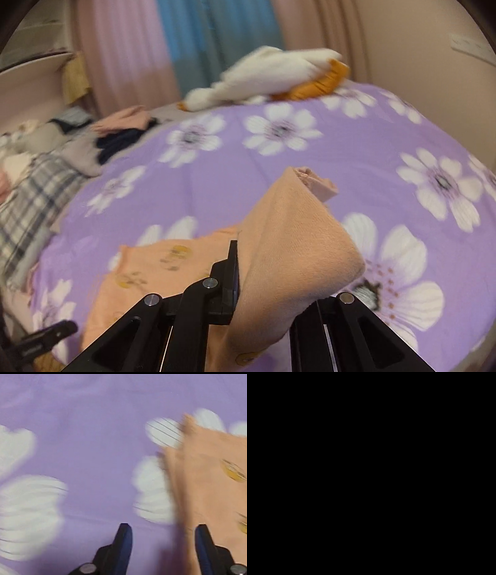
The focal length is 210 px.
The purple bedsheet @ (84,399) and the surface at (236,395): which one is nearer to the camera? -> purple bedsheet @ (84,399)
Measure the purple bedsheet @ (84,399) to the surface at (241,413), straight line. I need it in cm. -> 26.6
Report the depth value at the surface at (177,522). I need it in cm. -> 18.0
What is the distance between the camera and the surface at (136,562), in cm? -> 15.6
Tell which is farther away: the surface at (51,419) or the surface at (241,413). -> surface at (241,413)
